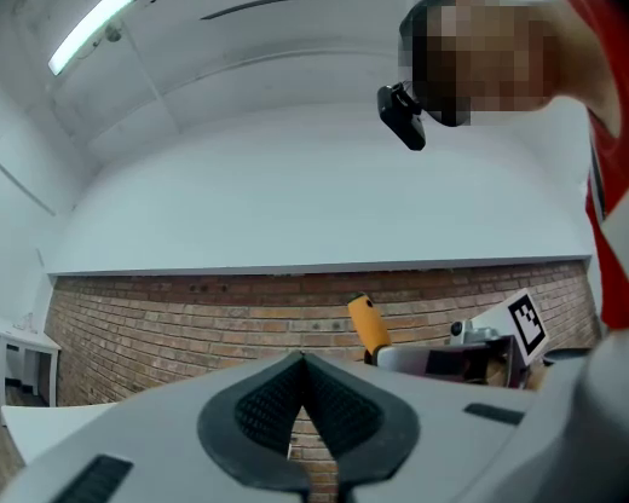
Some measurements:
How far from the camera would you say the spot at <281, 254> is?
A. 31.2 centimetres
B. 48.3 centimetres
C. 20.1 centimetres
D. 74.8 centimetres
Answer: D
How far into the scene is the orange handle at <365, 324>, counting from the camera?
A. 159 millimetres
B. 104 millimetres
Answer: A
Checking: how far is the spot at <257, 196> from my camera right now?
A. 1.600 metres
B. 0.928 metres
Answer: B
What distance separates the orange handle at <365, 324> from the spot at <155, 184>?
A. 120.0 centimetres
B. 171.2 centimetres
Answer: B
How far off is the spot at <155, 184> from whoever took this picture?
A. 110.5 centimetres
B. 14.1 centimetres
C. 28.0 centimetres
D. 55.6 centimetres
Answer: A
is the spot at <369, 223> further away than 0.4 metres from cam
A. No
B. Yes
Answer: B
